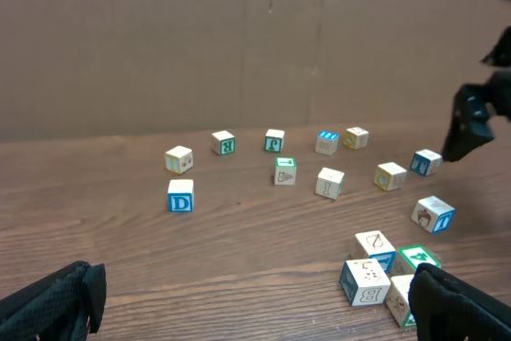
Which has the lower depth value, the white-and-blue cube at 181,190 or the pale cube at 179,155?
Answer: white-and-blue cube
